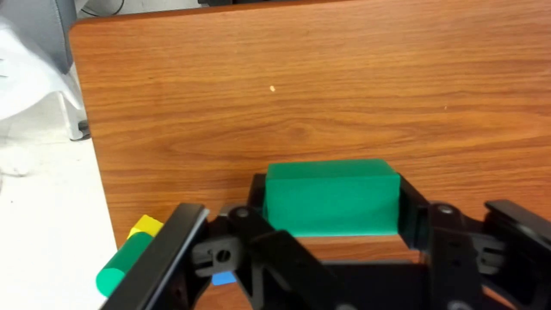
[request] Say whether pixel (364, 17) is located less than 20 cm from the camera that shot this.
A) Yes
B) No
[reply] B
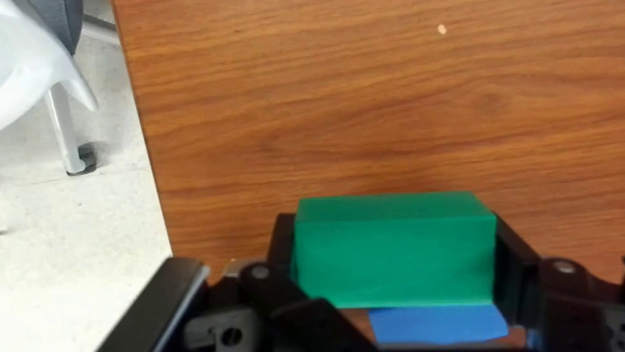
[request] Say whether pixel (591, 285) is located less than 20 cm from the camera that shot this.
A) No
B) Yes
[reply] B
